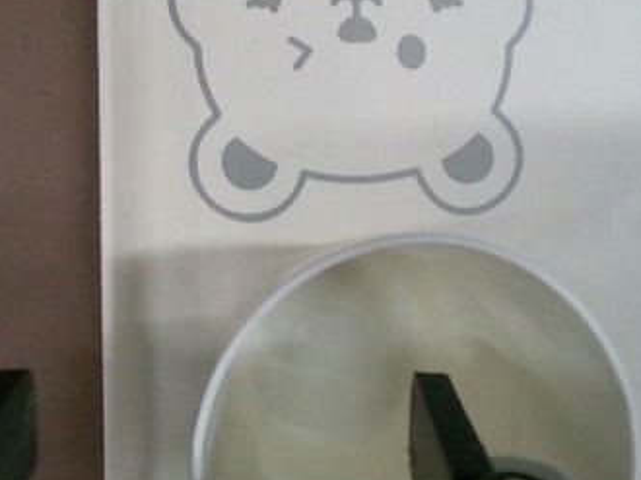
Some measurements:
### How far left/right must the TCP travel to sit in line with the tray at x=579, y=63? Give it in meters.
Right by 0.100 m.

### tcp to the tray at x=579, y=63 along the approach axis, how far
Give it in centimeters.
6.0 cm.

